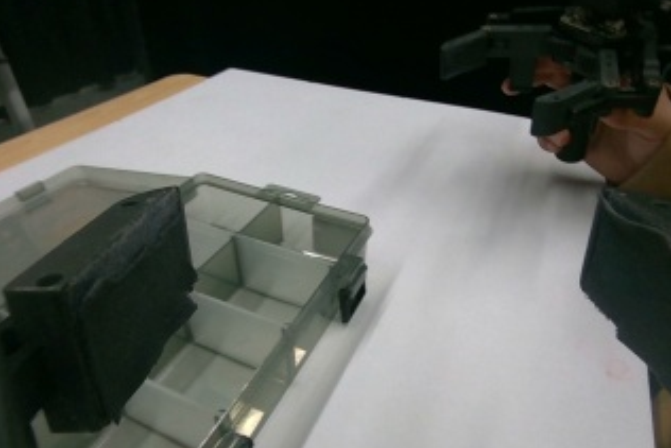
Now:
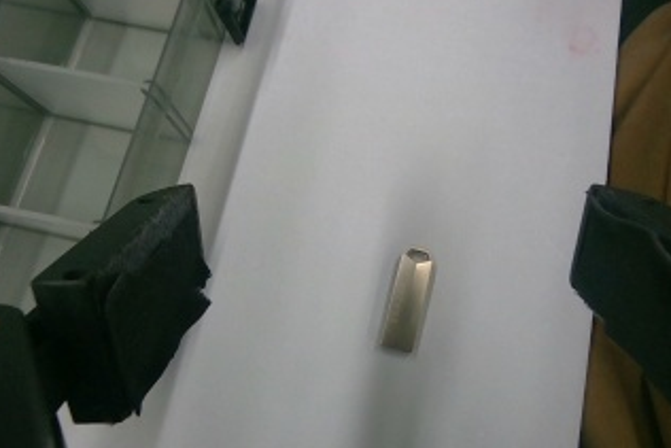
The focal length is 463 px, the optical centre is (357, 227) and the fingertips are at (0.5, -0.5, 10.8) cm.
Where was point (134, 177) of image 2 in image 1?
[254, 393]
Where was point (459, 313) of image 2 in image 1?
out of view
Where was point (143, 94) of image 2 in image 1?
[281, 333]
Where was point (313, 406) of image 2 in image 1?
out of view
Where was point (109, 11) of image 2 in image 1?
[259, 285]
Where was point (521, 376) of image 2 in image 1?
out of view
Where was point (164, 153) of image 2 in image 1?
[272, 386]
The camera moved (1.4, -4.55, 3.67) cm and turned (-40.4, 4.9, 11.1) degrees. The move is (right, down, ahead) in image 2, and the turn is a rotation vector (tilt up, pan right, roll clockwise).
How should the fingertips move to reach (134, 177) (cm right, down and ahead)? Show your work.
Same point in image 1: (254, 393)
Lens distortion: small
Corrected for the turn = (254, 393) rotated by (40.4, -4.9, -11.1) degrees = (213, 76)
Shift in y = 76 - 177 = -101 px
Pixels from centre = 76 - 227 = -151 px
Depth = (focal length · move down - pixels from centre · move ahead) / shift = (463 · (-4.55) - (-151) · 3.67) / (-101) = (-2106.65 - (-554.17)) / (-101) = -1552.48 / (-101) = 15.4 cm
Right of the camera = (x - centre x) · depth / focal length = (134 - 357) · 15.4 / 463 = -7.4 cm
Down from the camera = (y - centre y) · depth / focal length = (177 - 227) · 15.4 / 463 = -1.7 cm
From the fingertips = (right, down, depth) - fingertips = (-7.4, -1.7, 15.4) - (0.5, -0.5, 10.8) = (-7.9, -1.2, 4.6) cm
Is that point where the fingertips would close? no
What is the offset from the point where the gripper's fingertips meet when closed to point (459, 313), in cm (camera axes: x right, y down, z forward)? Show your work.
Same point in image 1: out of view, so can't triangulate
Depth by eye ≈ 17.0 cm
Right of the camera = (x - centre x) · depth / focal length = (459 - 357) · 17.0 / 463 = 3.7 cm
Down from the camera = (y - centre y) · depth / focal length = (313 - 227) · 17.0 / 463 = 3.2 cm
From the fingertips = (right, down, depth) - fingertips = (3.7, 3.2, 17.0) - (0.5, -0.5, 10.8) = (3.2, 3.7, 6.2) cm
Is that point where the fingertips would close? no
